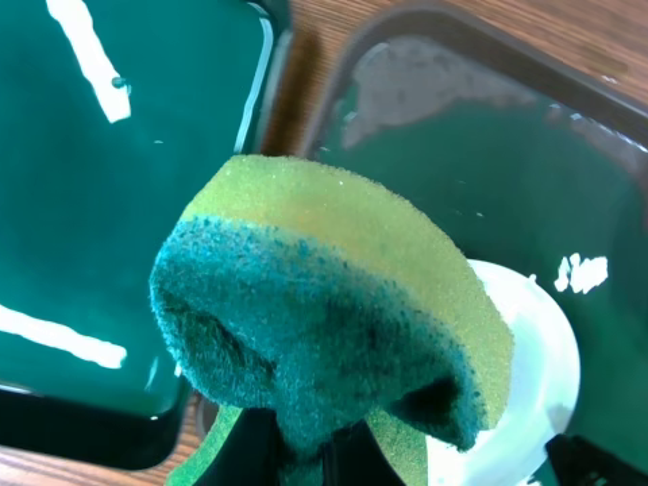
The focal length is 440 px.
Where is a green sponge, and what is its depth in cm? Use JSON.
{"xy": [328, 317], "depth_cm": 7.1}
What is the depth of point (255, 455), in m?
0.07
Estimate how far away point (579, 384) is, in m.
0.30
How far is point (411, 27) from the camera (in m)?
0.23
